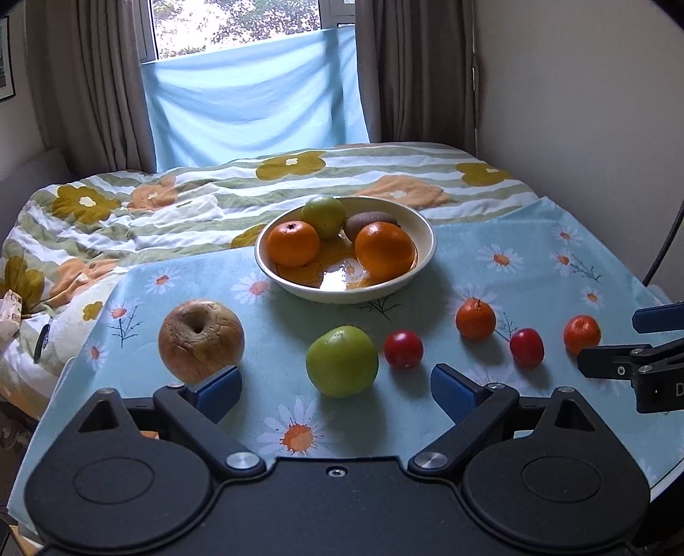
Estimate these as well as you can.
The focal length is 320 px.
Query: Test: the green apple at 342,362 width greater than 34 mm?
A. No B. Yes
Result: B. Yes
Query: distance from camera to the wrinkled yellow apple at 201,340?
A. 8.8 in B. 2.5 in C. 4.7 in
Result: A. 8.8 in
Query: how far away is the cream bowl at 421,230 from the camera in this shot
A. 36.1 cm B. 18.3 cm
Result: A. 36.1 cm
